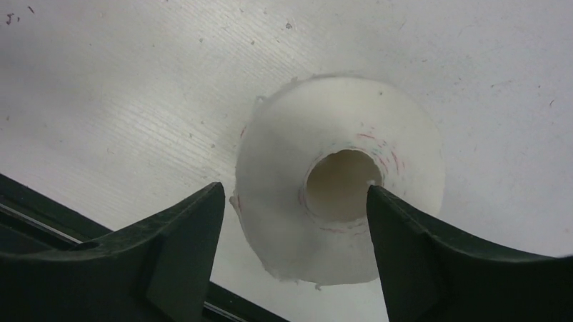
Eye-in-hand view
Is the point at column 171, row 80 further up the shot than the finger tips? Yes.
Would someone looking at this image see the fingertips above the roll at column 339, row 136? No.
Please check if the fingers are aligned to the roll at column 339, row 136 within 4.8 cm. Yes.
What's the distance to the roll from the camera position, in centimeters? Somewhere near 15.1 cm.
